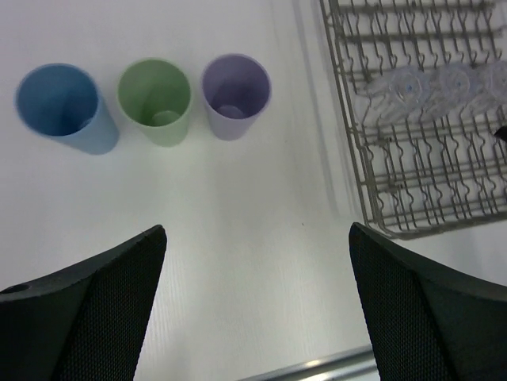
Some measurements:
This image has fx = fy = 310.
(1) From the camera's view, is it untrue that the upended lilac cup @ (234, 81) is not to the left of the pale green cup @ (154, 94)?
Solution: No.
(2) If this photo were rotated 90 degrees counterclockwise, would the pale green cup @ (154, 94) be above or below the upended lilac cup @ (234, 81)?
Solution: Below.
